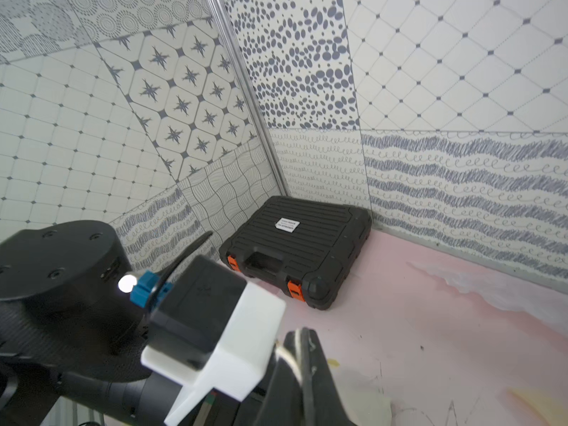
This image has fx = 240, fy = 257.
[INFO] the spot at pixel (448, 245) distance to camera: 559 mm.
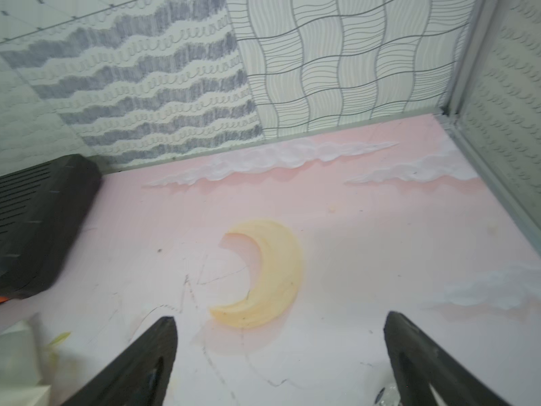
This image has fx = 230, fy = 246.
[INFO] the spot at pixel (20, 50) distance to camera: 409 mm.
